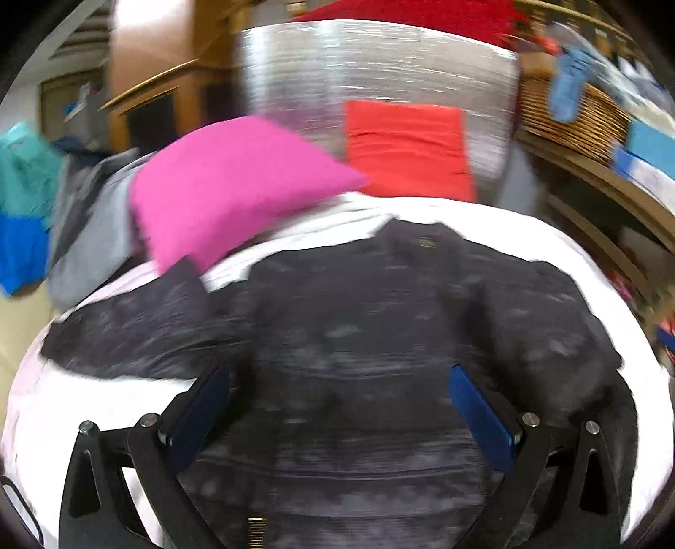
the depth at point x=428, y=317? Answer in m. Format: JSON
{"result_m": 0.278}
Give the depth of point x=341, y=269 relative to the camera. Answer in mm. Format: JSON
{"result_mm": 345}
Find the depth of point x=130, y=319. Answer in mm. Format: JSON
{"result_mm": 268}
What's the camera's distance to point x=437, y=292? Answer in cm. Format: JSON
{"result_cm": 30.7}
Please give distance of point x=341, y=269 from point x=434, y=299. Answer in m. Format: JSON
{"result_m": 0.127}
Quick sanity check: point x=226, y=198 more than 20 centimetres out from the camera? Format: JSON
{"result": true}
